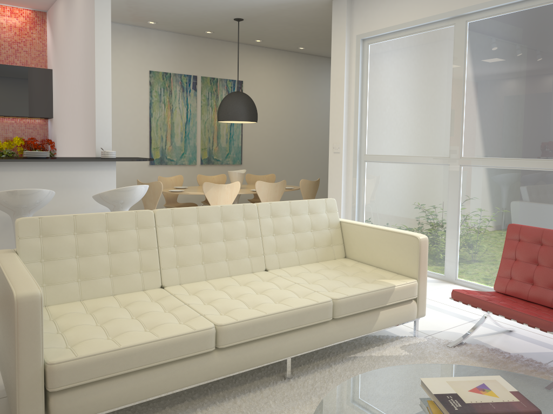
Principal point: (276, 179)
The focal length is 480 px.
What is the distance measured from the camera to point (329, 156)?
19.9ft

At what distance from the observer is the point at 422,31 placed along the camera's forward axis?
5.06 m

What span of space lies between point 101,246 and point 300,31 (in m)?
5.69

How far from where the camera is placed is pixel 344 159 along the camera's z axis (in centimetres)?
590

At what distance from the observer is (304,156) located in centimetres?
951

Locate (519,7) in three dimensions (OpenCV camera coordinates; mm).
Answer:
(2138, -1506, 4202)

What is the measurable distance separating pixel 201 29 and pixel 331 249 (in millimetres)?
5039

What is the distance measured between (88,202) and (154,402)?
7.23 feet

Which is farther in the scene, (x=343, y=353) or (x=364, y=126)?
(x=364, y=126)

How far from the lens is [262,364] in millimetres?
2585

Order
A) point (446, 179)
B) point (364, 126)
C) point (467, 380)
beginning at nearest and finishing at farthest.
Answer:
point (467, 380) → point (446, 179) → point (364, 126)

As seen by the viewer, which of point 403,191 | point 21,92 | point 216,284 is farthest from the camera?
point 21,92

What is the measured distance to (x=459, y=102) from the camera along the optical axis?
4.71m

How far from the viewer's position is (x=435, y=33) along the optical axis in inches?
194

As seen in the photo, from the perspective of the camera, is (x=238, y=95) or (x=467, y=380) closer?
(x=467, y=380)

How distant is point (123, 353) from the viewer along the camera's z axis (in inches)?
83.4

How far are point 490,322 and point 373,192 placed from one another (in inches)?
87.8

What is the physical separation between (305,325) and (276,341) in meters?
0.20

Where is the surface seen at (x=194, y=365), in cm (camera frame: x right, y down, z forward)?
(-40, 92, 234)

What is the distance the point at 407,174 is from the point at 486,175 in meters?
0.94

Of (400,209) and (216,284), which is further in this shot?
(400,209)

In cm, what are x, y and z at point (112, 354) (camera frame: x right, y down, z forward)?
(-72, 77, 209)

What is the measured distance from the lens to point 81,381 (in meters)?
2.02
